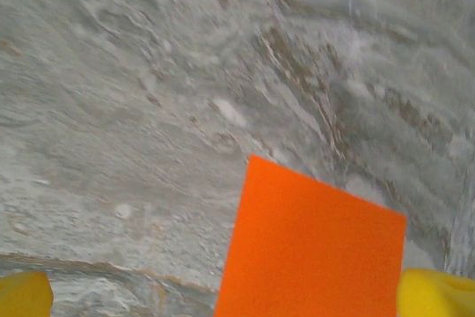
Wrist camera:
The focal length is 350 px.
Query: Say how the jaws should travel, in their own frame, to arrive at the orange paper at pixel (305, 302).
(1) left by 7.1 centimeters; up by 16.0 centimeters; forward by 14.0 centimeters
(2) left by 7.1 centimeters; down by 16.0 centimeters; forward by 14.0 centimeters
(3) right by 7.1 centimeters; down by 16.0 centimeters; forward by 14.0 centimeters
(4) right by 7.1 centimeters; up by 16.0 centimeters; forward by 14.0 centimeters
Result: 3
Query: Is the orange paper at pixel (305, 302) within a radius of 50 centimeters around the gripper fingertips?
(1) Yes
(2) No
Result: 1
